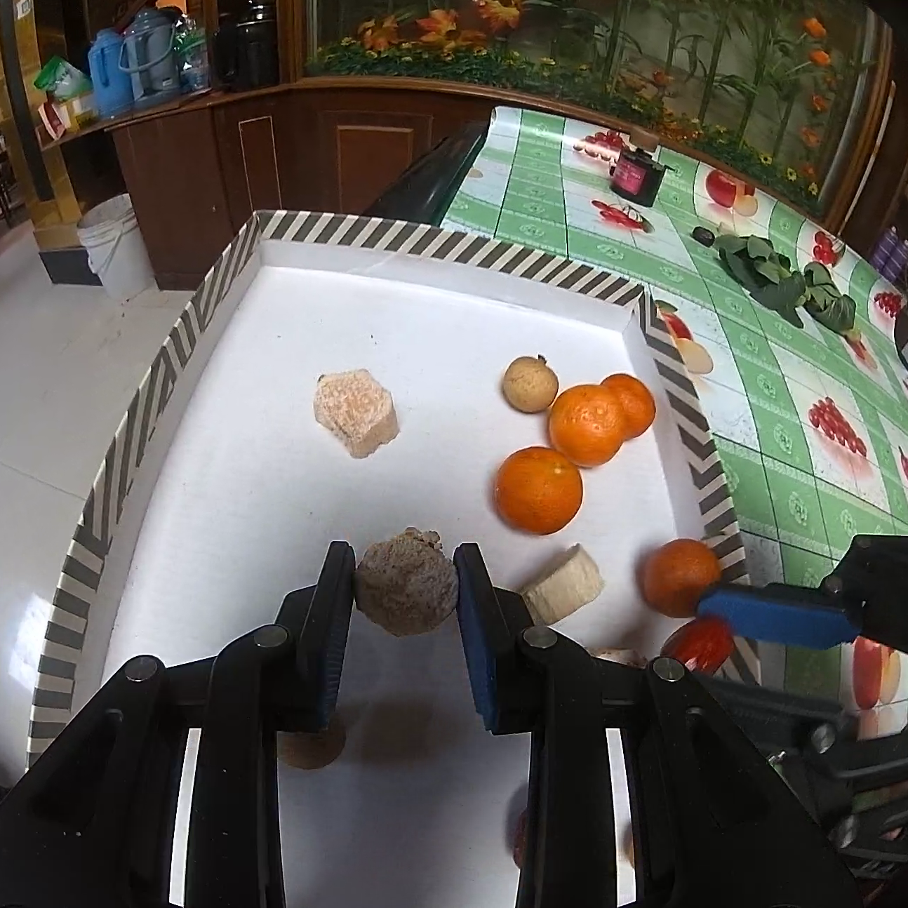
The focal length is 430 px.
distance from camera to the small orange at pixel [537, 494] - 14 cm.
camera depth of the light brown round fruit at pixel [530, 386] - 17 cm.
